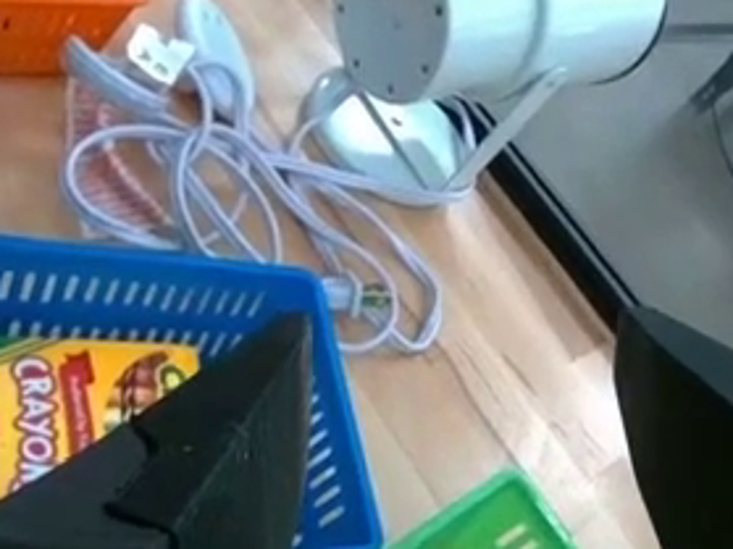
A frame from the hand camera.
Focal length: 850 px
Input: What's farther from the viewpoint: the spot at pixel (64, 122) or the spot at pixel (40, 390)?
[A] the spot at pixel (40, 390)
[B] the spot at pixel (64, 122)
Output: B
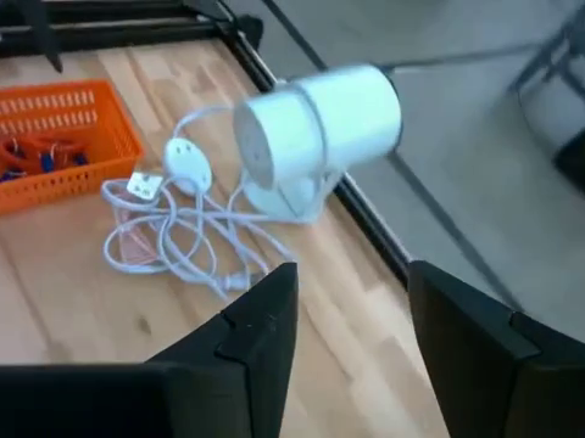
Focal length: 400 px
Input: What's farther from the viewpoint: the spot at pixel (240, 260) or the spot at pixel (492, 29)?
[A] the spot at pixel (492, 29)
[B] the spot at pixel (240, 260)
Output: A
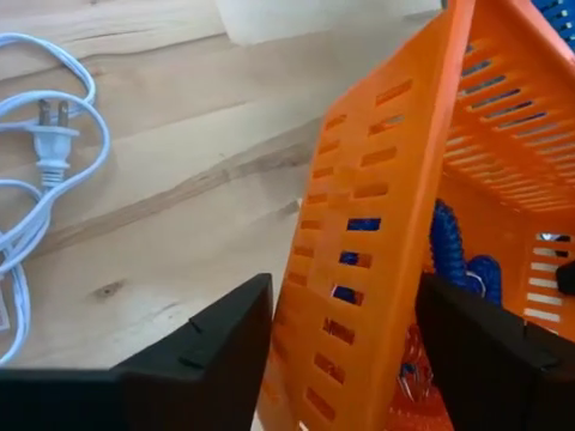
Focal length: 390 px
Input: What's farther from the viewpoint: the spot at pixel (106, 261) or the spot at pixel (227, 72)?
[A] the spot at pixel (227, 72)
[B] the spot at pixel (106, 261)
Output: A
